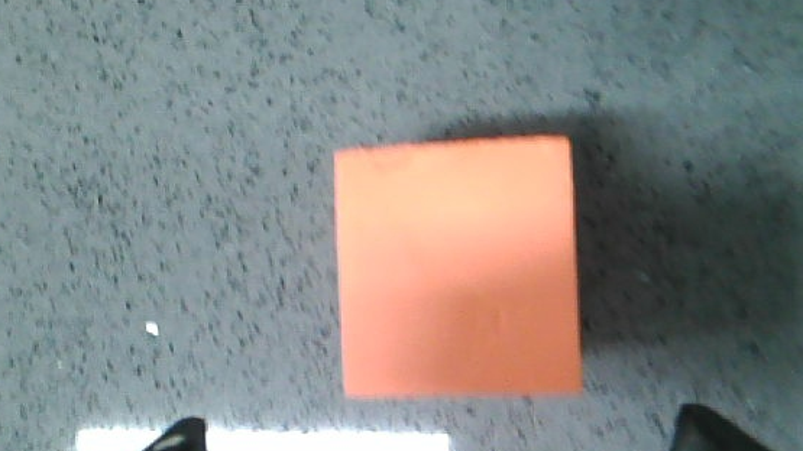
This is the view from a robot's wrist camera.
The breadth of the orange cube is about six centimetres.
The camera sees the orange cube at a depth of eighteen centimetres.
